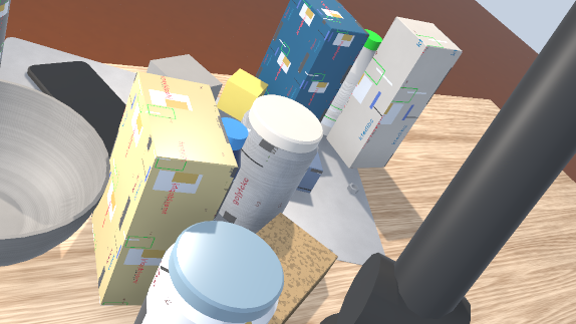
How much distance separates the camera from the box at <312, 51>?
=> 72.6 cm
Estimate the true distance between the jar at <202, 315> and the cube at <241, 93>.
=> 42.1 cm
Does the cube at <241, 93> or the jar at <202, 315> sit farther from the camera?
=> The cube
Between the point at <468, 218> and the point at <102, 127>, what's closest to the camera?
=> The point at <468, 218>
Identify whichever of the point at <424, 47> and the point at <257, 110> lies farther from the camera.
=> The point at <424, 47>
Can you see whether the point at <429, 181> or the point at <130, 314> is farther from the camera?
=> The point at <429, 181>
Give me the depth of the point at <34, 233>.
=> 40.6 cm
